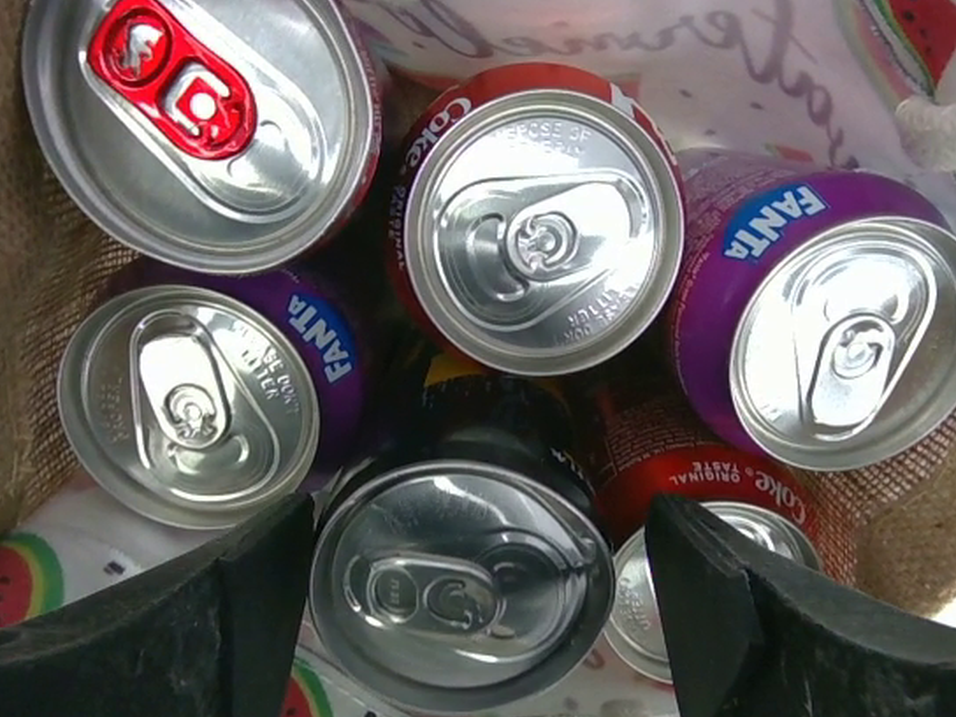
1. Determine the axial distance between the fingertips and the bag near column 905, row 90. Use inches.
approx. 1.6 in
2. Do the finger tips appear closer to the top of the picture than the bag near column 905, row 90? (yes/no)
no
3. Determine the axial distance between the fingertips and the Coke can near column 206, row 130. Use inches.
approx. 0.8 in
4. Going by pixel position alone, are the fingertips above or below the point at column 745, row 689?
above
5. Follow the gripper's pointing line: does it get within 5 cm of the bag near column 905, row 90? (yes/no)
no
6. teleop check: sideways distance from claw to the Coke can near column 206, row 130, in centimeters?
left: 4.0 cm
